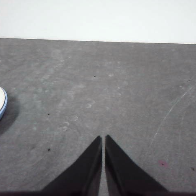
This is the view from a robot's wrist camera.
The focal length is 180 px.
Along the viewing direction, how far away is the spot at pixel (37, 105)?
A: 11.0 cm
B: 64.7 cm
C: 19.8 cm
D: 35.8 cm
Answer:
D
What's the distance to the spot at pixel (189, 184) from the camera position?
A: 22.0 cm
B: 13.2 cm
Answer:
A
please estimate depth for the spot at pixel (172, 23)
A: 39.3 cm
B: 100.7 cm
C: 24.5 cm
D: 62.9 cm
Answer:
D
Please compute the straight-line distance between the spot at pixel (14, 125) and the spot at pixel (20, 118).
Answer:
1.6 cm
